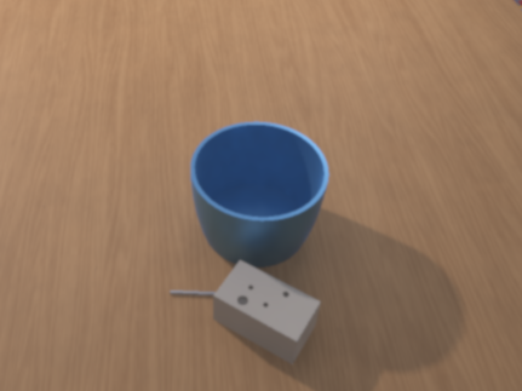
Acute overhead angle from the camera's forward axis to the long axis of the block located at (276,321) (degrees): 64°
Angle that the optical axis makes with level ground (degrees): 48°
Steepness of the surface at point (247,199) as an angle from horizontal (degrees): 0°
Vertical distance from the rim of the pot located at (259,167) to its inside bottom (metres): 0.097 metres
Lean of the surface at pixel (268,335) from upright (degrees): 0°
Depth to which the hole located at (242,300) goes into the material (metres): 0.006 metres
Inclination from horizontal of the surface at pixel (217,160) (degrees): 84°
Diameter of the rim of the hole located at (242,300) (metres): 0.012 metres
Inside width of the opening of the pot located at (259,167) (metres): 0.150 metres
